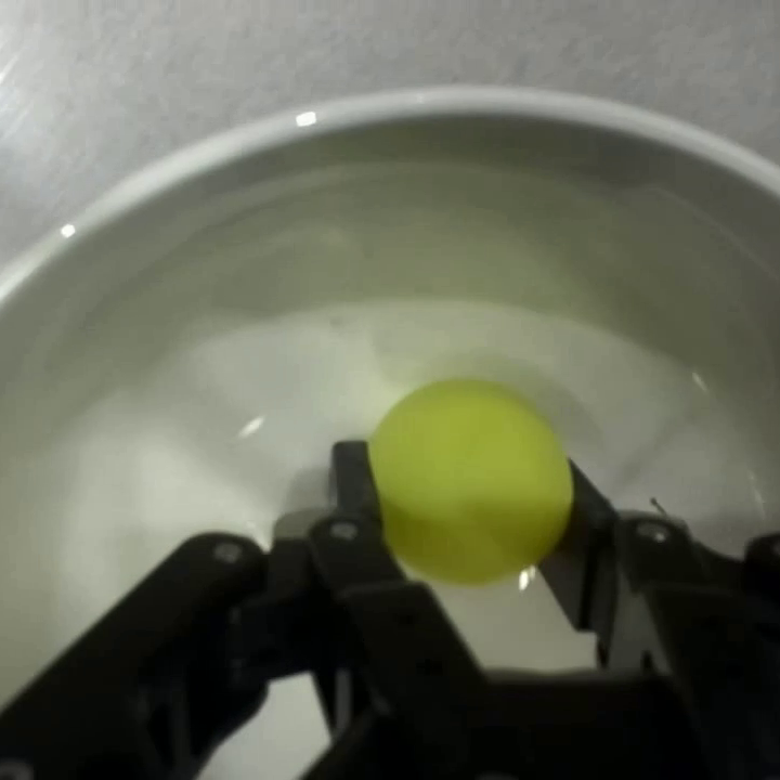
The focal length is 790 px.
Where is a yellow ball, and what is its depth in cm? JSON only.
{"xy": [469, 466], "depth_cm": 15.0}
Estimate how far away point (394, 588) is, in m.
0.10
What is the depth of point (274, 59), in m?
0.16
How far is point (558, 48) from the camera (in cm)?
16.7
